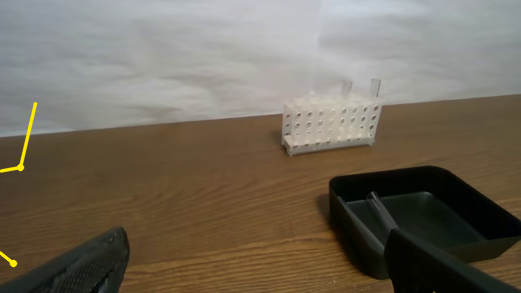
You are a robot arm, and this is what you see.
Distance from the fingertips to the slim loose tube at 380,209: 31.0 cm.
